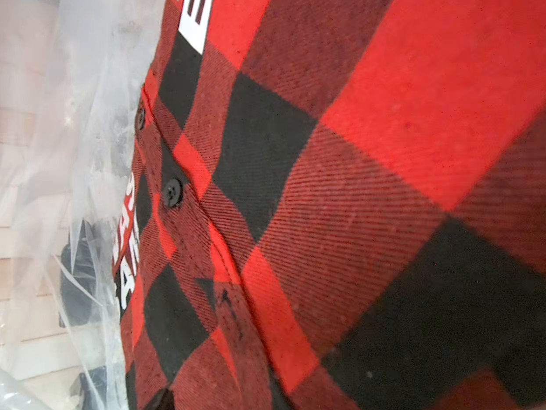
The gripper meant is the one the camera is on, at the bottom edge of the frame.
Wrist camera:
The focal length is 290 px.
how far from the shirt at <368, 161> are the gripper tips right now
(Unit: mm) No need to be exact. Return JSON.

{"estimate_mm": 76}

